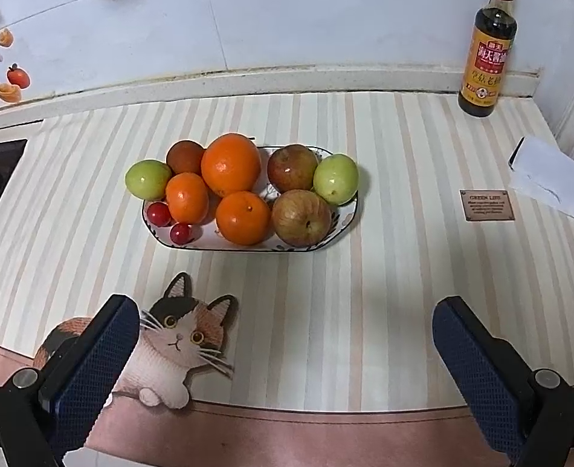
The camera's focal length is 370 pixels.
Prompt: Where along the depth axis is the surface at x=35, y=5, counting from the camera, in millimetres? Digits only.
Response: 434

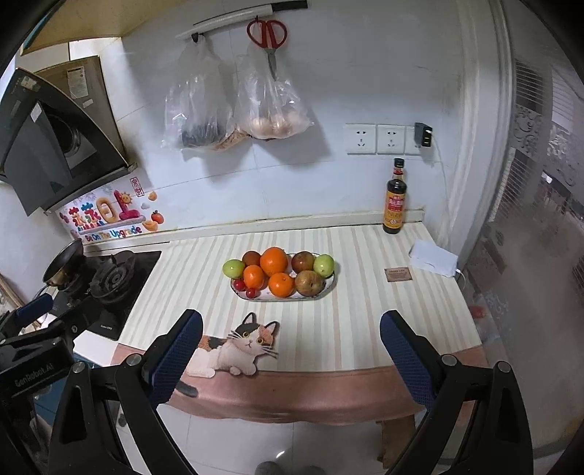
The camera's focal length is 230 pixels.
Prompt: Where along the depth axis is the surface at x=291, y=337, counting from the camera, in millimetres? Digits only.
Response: 491

